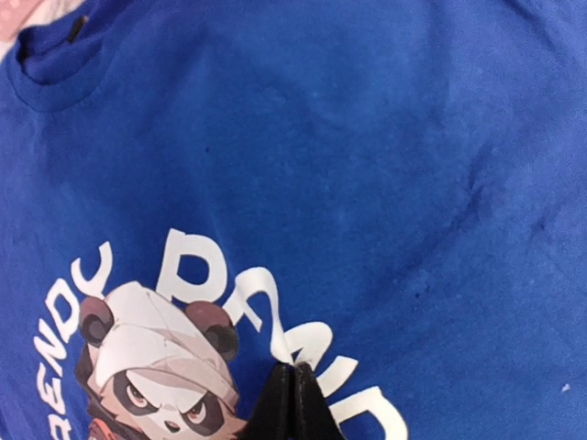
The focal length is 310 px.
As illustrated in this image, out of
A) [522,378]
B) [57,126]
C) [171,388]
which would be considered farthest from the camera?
[57,126]

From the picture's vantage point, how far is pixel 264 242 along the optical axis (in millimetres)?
98

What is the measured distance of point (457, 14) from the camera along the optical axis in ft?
0.274

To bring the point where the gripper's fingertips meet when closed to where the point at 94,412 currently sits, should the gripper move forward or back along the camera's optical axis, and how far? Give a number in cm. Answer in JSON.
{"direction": "forward", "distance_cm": 1.7}

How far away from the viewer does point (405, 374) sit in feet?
0.272

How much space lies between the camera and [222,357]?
0.320 feet

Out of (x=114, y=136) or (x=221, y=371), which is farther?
(x=114, y=136)

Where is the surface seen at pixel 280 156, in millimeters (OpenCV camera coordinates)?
(-3, -19, 98)

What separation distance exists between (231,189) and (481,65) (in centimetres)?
9.4

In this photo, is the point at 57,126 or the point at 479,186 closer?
the point at 479,186

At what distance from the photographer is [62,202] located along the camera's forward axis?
0.125 m

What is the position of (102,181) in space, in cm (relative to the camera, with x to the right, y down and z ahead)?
(-8.2, -1.4, 11.9)

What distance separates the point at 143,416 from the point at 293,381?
7.7cm

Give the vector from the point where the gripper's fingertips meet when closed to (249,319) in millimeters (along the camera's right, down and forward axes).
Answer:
(-14, -19, 4)

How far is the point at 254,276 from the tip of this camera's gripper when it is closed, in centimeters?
3.6

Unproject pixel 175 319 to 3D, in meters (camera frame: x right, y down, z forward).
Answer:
(-0.041, 0.037, 0.103)

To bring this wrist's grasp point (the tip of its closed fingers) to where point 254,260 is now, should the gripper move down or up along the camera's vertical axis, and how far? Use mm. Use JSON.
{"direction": "up", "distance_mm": 38}

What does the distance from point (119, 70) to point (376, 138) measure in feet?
0.393

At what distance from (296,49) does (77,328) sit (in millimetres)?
151

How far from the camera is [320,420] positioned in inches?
2.43

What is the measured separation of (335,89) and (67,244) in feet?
0.441

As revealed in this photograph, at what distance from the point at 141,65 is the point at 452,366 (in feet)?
0.547

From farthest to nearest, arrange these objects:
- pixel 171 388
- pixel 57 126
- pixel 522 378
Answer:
pixel 57 126 > pixel 171 388 > pixel 522 378

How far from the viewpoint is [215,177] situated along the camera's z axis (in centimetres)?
10.4

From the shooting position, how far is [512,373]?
0.244 feet

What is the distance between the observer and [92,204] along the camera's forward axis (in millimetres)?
119

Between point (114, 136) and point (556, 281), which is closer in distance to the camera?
point (556, 281)
